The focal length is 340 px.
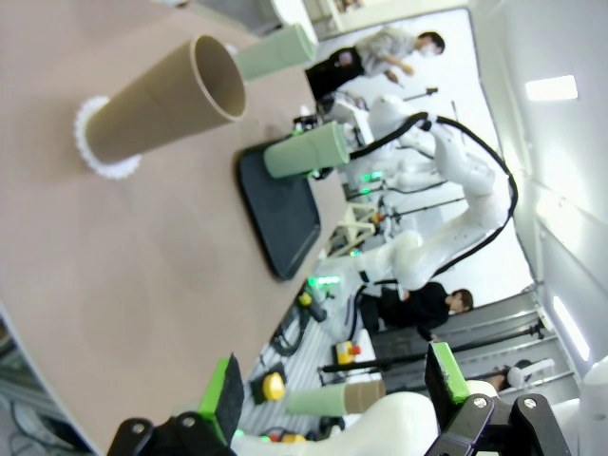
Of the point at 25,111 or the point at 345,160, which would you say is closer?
the point at 25,111

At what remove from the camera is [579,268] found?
2.828 meters

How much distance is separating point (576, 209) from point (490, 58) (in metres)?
1.875

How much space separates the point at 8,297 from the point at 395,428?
0.487 meters

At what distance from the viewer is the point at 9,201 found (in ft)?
0.692

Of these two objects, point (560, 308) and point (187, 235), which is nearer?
point (187, 235)

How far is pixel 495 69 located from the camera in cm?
316.1

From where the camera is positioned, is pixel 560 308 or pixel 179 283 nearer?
pixel 179 283

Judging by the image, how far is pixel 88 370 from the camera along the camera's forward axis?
0.832 feet

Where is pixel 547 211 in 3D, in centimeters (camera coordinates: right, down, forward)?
(283.6, -25.6, 333.3)

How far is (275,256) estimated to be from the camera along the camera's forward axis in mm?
620

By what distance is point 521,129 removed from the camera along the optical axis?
340.6 centimetres

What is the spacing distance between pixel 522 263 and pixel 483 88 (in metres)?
2.215

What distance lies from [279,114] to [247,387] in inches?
26.24

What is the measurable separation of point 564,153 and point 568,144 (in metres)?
0.144

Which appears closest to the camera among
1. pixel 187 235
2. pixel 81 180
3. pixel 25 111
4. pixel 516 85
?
pixel 25 111

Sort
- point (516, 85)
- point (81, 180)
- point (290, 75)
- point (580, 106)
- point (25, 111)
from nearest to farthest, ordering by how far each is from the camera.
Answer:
point (25, 111) → point (81, 180) → point (290, 75) → point (580, 106) → point (516, 85)

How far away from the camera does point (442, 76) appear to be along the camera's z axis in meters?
3.229

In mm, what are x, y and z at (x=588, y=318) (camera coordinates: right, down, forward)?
(3033, 912, 2711)

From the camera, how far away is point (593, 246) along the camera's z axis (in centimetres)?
246.2

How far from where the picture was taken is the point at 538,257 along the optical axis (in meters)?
3.976

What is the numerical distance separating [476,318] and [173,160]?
171.31 inches

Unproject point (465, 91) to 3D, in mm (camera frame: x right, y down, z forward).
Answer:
(1754, -1538, 3260)
